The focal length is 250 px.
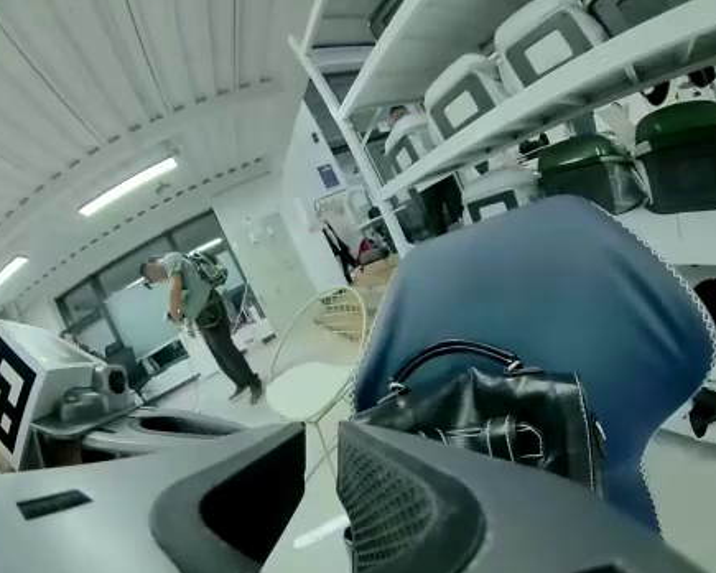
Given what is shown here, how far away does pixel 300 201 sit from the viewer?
13.981 ft

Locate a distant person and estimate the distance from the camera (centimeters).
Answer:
(195, 315), 182.5 centimeters

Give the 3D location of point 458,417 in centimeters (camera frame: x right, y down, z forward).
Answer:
(10.6, 13.2, 23.2)

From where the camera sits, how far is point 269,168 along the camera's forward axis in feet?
13.39

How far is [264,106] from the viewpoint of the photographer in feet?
8.55

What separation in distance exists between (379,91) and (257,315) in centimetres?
376.3

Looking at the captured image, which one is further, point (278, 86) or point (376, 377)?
point (278, 86)

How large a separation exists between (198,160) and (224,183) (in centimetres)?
87.8

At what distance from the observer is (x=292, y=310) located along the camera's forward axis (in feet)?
13.41

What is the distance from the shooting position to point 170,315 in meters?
1.75

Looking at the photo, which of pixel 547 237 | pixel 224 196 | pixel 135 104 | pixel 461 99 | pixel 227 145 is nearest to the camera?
pixel 547 237

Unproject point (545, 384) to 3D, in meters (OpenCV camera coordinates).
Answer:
(0.172, 0.084, 0.193)

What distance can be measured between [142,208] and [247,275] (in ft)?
7.17

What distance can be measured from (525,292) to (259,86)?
10.850 feet

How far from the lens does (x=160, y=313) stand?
3.51 meters

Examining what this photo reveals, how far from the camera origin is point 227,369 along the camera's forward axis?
6.645 feet

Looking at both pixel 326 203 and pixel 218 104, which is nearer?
pixel 218 104

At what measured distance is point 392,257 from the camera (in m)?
3.24
